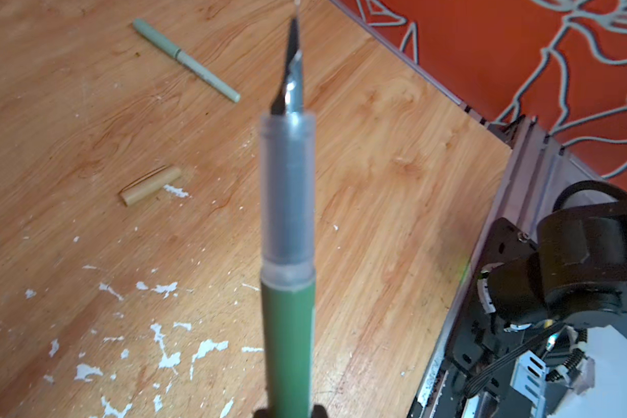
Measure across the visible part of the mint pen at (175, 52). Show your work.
True size ≈ 14.5 cm
Edges: (133, 21), (239, 99)
Apparent size = √((239 − 133)² + (99 − 21)²) = 132 px
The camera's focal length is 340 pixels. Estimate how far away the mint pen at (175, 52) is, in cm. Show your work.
Depth = focal length × true size ÷ apparent size = 340 × 14.5 ÷ 132 = 37.3 cm
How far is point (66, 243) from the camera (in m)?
0.287
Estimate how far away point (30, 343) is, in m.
0.254
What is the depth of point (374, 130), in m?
0.440
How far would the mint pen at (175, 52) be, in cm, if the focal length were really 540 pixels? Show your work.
Depth = focal length × true size ÷ apparent size = 540 × 14.5 ÷ 132 = 59.3 cm
